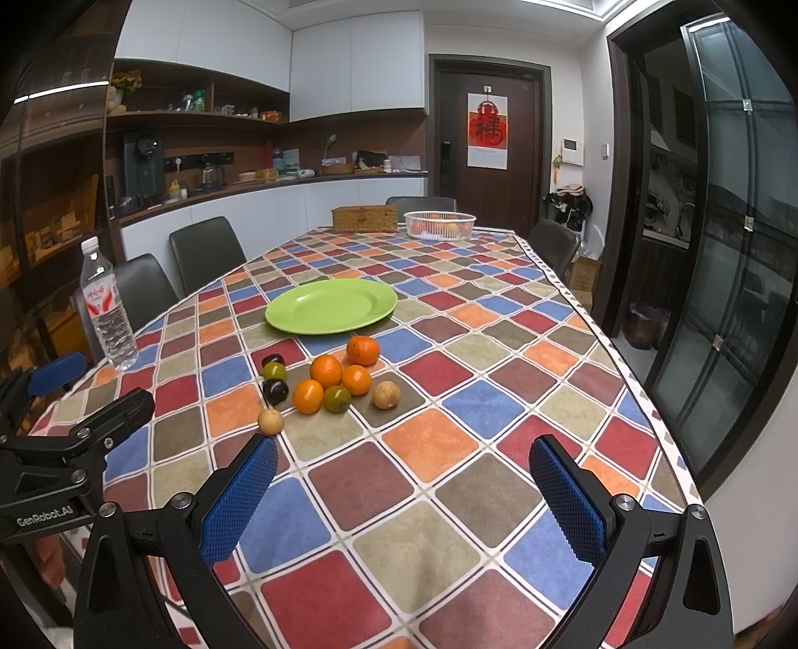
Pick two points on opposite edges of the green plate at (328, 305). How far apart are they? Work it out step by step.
True span ≈ 21.9 cm
Edge pixels: (265, 315), (397, 297)
Apparent span = √((397 - 265)² + (315 - 297)²) = 133 px
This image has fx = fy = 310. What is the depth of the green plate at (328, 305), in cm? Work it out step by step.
Distance from the camera = focal length × true span / apparent span = 310 × 21.9 / 133 = 51.0 cm
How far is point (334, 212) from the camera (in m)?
1.112
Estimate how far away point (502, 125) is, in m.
1.965
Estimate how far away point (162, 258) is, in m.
0.914
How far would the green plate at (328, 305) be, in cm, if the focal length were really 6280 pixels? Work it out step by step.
Distance from the camera = focal length × true span / apparent span = 6280 × 21.9 / 133 = 1034.1 cm
